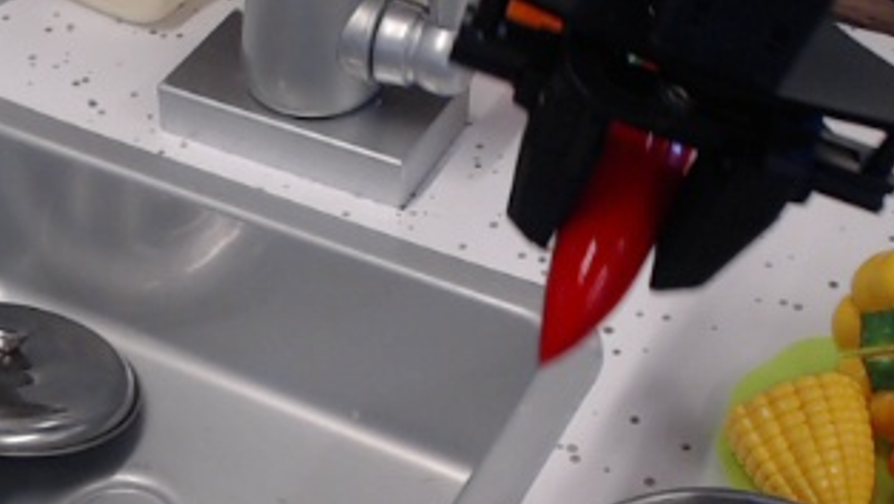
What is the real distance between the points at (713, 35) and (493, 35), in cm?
4.8
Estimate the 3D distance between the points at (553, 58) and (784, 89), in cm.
4.8
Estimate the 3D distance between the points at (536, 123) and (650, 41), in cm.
3.2
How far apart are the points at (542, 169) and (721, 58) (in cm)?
5.0
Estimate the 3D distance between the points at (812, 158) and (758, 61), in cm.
3.0
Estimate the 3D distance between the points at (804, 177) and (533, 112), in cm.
5.9
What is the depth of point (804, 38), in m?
0.341
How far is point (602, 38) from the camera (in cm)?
36.5
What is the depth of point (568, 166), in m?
0.378
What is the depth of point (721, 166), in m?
0.388
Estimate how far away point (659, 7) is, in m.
0.353
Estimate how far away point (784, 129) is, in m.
0.367
